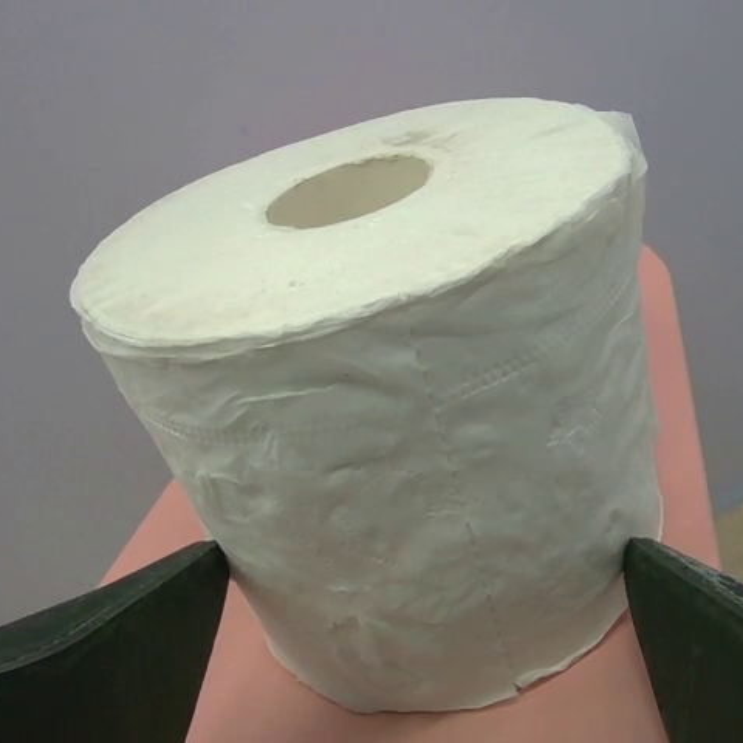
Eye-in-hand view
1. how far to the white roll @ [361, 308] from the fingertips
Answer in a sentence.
The straight-line distance between the gripper tips and the white roll is 0.077 m.
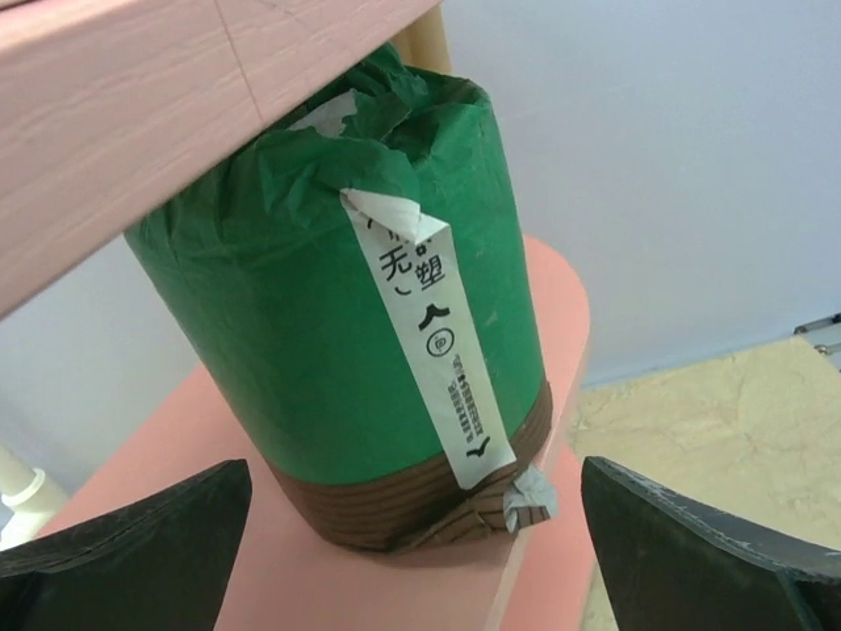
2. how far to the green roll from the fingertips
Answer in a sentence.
The straight-line distance between the gripper tips and the green roll is 0.068 m.
